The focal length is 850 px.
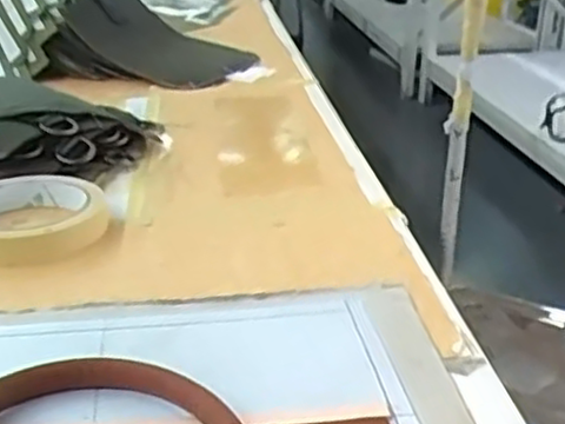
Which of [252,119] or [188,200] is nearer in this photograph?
[188,200]

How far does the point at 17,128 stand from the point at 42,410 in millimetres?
291

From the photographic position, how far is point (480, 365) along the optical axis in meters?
0.374

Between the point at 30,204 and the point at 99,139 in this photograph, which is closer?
the point at 30,204

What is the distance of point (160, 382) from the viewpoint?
13.54 inches

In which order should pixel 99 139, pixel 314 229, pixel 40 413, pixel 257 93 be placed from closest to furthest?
pixel 40 413, pixel 314 229, pixel 99 139, pixel 257 93

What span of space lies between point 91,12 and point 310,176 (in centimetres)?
38.2

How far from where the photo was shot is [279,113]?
738 millimetres

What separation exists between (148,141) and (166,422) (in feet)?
1.148

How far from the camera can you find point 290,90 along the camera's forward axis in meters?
0.813

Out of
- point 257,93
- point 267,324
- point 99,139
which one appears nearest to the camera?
point 267,324

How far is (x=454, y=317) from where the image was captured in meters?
0.411

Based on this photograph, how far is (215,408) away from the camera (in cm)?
32.1

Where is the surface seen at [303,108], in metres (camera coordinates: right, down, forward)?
(0.018, -0.090, 0.753)

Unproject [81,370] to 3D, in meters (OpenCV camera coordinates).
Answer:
(-0.084, 0.067, 0.350)

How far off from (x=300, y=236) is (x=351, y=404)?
0.175 metres

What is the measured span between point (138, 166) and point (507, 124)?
5.593ft

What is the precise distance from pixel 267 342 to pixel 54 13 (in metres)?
0.576

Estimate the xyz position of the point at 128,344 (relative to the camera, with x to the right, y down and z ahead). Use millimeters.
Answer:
(-72, 62, 391)

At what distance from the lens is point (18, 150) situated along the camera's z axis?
56.8cm

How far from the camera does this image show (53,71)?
0.833m

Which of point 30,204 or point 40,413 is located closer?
point 40,413

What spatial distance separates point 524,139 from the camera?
2.189 metres
